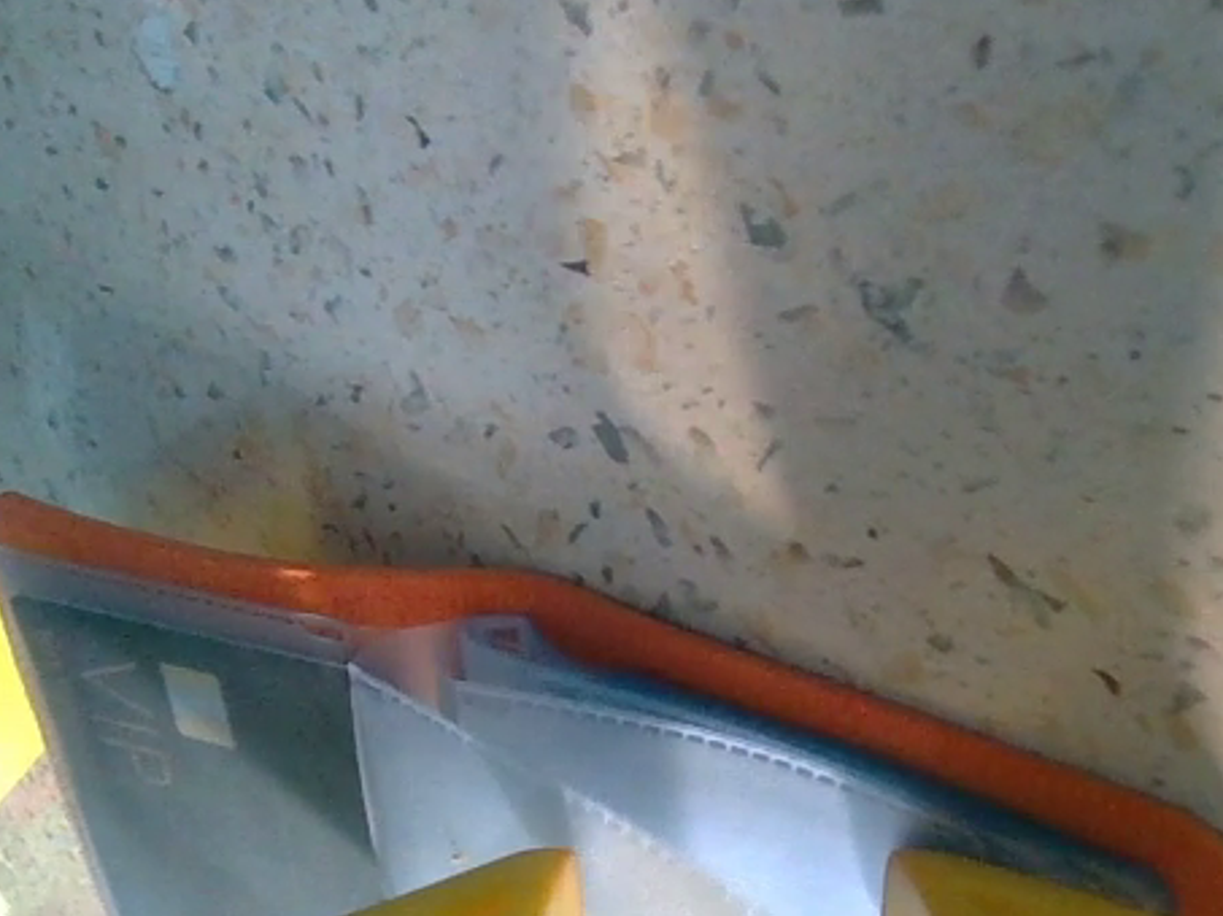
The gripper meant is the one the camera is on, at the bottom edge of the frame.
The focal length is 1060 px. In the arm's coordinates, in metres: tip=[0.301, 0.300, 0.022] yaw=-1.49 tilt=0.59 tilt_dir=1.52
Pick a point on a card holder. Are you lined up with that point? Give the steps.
Card holder: at (741, 660)
Going straight down, the gripper lands at: (766, 869)
Gap right in the picture ≈ -0.007 m
Gap up in the picture ≈ 0.017 m
Picture right, in the arm's axes = (cos(yaw), sin(yaw)) = (cos(-1.49), sin(-1.49)) = (0.081, -0.997)
Picture up, in the arm's axes = (-sin(yaw), cos(yaw)) = (0.997, 0.081)
Move = gap right × picture right + gap up × picture up = -0.007 × (0.081, -0.997) + 0.017 × (0.997, 0.081) = (0.016, 0.008) m
Goal = tip + move = (0.301, 0.300) + (0.016, 0.008) = (0.317, 0.308) m
Length of the move = √(0.016² + 0.008²) = 0.018 m
Lined up (within 0.02 m)? 0.018 < 0.02, so yes
